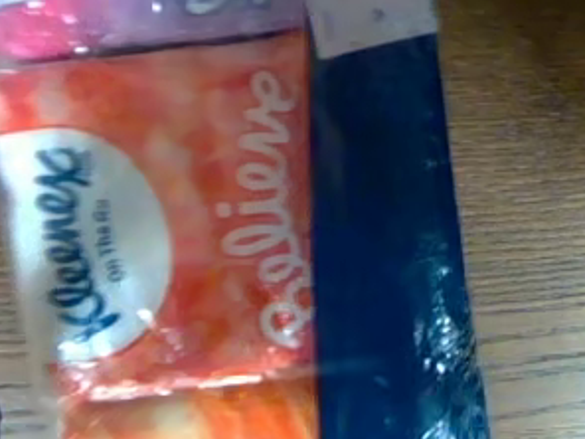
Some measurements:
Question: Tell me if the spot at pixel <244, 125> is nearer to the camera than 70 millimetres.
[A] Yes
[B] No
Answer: B

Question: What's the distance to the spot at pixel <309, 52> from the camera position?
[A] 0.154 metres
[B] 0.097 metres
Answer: B

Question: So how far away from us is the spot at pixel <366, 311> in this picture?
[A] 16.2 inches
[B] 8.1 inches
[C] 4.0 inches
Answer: C

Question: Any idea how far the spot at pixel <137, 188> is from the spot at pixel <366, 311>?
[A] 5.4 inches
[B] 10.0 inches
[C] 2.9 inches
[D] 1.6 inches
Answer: D

